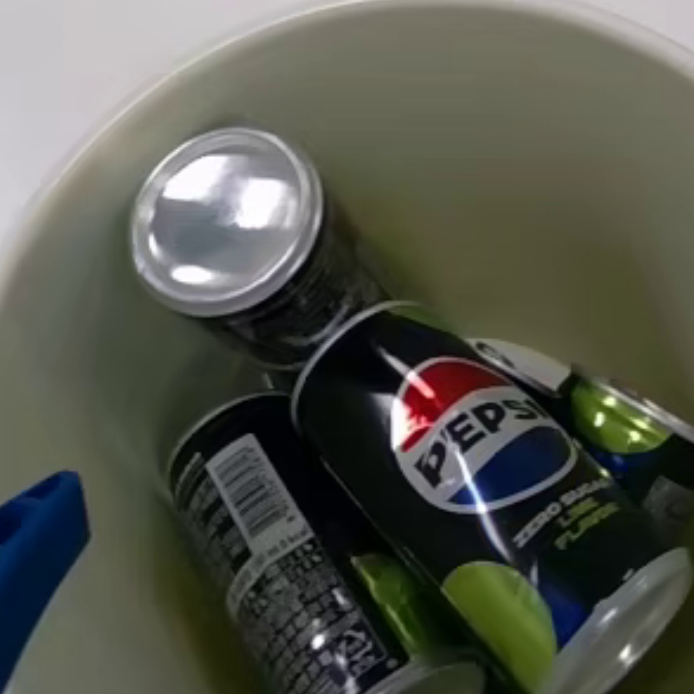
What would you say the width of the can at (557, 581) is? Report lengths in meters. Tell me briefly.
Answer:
The can at (557, 581) is roughly 0.049 m across.
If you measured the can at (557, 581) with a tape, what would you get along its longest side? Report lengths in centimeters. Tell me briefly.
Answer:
Measured along its longest side, the can at (557, 581) is about 11.0 cm.
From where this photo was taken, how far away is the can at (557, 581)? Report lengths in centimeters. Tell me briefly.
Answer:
The distance between the lens and the can at (557, 581) is 20.6 cm.
